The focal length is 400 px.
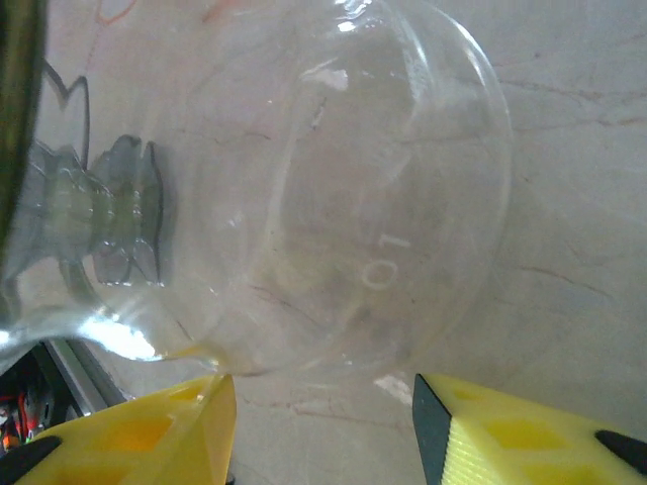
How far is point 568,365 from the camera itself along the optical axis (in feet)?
0.274

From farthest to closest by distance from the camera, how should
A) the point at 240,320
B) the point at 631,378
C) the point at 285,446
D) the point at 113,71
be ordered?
the point at 113,71, the point at 240,320, the point at 285,446, the point at 631,378

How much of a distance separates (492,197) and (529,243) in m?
0.014

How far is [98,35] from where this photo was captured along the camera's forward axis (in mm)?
316

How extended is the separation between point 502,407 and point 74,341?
294 mm

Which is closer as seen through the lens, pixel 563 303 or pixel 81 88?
pixel 563 303

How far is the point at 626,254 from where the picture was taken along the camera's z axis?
0.259 ft

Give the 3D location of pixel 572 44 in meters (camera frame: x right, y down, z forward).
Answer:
(0.057, -0.045, 0.089)

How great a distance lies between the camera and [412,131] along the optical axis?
115 mm

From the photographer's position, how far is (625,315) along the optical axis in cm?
7.8

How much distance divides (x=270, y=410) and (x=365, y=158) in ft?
0.310

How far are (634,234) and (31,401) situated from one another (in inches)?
15.63

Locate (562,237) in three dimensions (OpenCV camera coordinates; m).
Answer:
(0.054, -0.001, 0.087)

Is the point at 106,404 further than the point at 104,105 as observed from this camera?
No

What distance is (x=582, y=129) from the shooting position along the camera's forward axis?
86mm

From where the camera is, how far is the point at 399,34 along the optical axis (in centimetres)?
12.1

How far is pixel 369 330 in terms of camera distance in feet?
0.387
